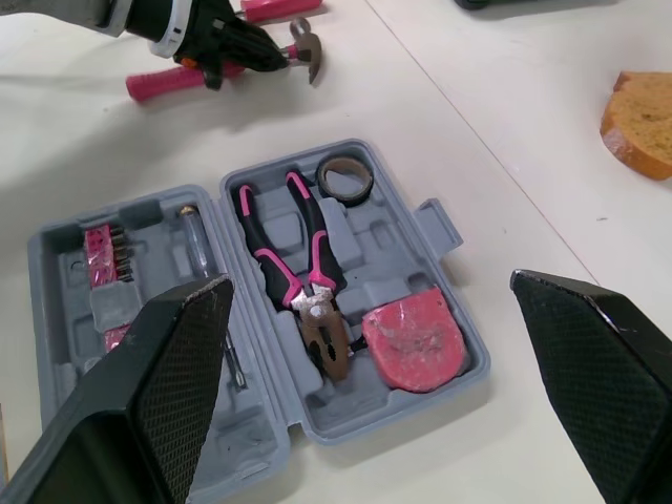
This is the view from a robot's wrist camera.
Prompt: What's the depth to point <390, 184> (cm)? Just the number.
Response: 30.3

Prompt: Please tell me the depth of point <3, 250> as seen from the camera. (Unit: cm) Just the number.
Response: 28.3

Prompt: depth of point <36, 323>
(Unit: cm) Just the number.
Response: 24.5

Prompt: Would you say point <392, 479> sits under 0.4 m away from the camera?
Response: Yes

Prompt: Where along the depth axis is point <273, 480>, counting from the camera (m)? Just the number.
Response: 0.227

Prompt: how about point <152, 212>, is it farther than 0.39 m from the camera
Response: No

